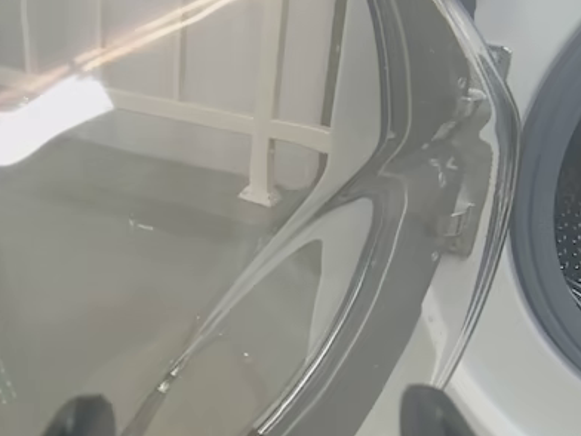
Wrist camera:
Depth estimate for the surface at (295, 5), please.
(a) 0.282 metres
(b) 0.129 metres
a
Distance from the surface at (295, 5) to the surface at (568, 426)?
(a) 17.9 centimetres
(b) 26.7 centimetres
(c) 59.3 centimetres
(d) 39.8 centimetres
d
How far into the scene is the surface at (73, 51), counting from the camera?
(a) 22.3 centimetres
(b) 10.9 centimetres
a
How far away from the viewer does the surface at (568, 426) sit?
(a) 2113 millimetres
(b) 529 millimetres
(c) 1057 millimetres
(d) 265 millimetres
b
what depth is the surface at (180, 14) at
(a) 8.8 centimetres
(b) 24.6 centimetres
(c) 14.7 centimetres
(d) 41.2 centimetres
b
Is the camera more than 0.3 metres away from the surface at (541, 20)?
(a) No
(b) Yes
b
